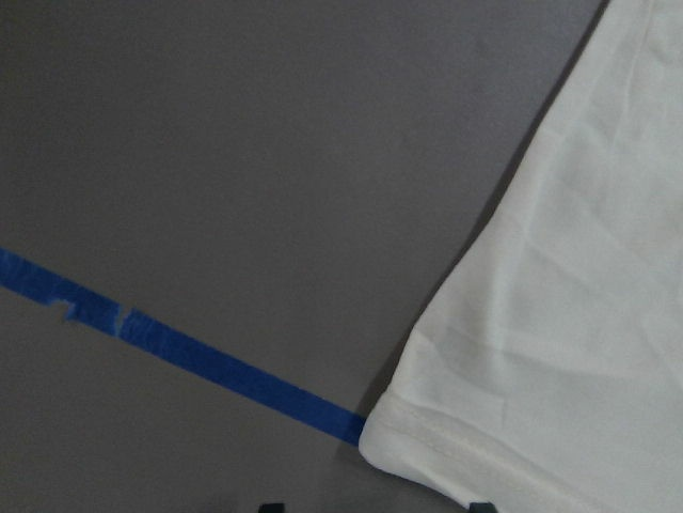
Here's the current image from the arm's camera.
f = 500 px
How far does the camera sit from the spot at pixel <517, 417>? Estimated at 0.180 metres.
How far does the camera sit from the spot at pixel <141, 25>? Estimated at 0.147 metres.
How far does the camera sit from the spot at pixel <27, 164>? Estimated at 0.146 metres.
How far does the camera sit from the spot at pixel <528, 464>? Estimated at 0.181 metres.
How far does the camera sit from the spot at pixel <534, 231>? Estimated at 0.175 metres.
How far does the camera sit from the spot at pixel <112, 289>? Estimated at 0.154 metres.
